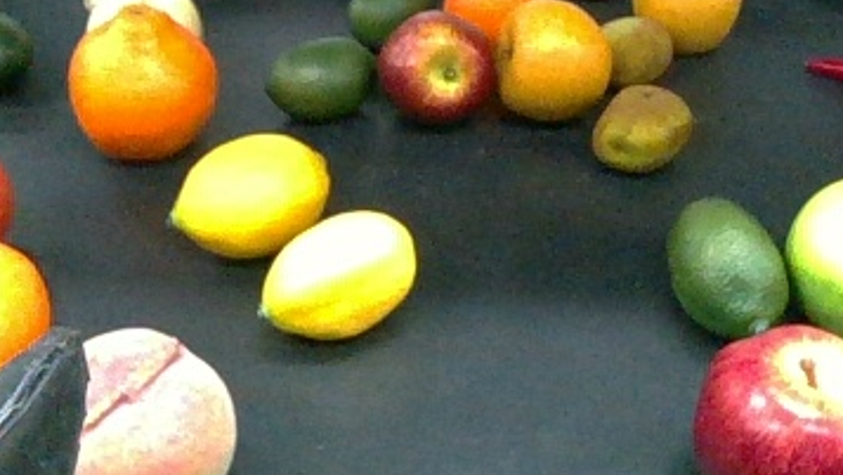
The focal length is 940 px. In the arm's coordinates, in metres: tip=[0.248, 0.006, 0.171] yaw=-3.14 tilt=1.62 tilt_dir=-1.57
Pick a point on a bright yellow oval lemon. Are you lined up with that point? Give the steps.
Bright yellow oval lemon: at (251, 194)
Going straight down, the gripper lands: below the image
Gap right in the image: about -0.100 m
Gap up in the image: about 0.377 m
Image right, in the arm's axes = (cos(yaw), sin(yaw)) = (cos(-3.14), sin(-3.14)) = (-1.000, -0.002)
Image up, in the arm's axes = (-sin(yaw), cos(yaw)) = (0.002, -1.000)
Move = gap right * image right + gap up * image up = -0.100 * (-1.000, -0.002) + 0.377 * (0.002, -1.000) = (0.101, -0.377) m
New position = tip + move = (0.248, 0.006) + (0.101, -0.377) = (0.349, -0.371) m
Length of the move = sqrt(0.101^2 + (-0.377)^2) = 0.390 m
Lined up (within 0.02 m)? 0.390 >= 0.02, so no
